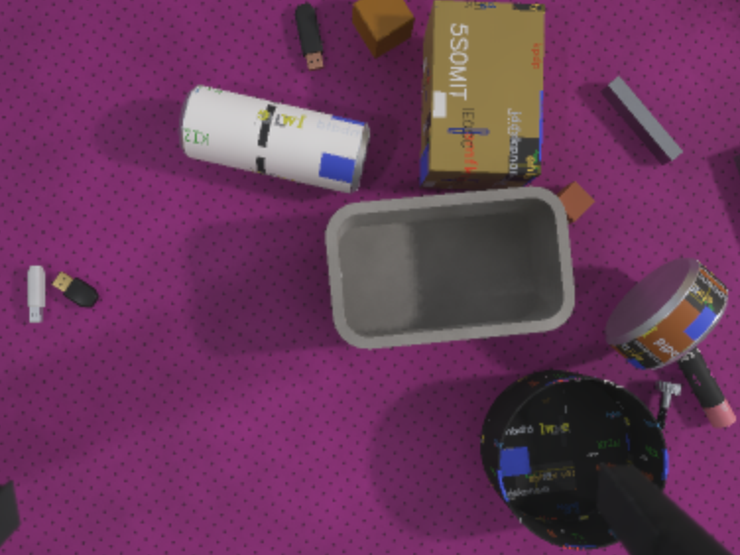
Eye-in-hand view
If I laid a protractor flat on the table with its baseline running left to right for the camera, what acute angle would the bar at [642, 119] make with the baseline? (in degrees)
50 deg

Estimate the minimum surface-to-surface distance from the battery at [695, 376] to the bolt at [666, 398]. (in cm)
0.8 cm

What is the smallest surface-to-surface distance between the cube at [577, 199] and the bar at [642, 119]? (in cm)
7.0 cm

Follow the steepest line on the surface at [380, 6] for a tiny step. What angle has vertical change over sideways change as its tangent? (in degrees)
0 deg

